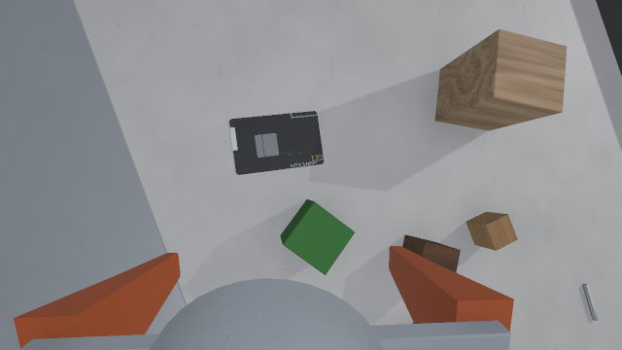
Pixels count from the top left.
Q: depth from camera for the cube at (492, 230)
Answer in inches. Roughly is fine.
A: 10
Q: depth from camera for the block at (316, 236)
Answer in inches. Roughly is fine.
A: 9
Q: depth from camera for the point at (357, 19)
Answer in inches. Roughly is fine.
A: 11
